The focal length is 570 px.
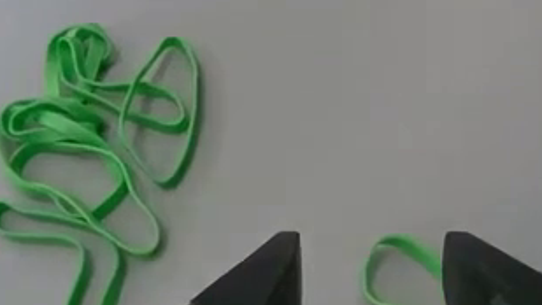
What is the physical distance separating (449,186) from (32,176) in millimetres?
166

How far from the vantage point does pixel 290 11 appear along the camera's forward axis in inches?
10.90

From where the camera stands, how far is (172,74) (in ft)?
0.855

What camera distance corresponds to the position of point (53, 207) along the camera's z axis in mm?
226

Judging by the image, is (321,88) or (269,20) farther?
(269,20)

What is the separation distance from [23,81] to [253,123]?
10.9 cm

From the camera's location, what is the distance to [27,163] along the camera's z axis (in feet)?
0.786

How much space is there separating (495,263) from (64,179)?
0.616ft

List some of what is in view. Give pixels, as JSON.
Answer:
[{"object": "lone green band", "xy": [406, 286]}]

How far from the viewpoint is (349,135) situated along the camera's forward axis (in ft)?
0.758

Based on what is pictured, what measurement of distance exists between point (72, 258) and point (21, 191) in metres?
0.040

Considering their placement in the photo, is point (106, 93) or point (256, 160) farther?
point (106, 93)

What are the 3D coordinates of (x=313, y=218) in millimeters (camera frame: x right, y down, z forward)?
(16, 25, 212)

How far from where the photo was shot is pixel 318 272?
0.199 meters

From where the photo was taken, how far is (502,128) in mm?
226

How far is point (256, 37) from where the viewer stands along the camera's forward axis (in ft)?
0.883

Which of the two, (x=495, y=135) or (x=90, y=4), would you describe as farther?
(x=90, y=4)

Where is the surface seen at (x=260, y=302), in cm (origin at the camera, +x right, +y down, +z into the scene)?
(-0.1, 2.0, 7.5)
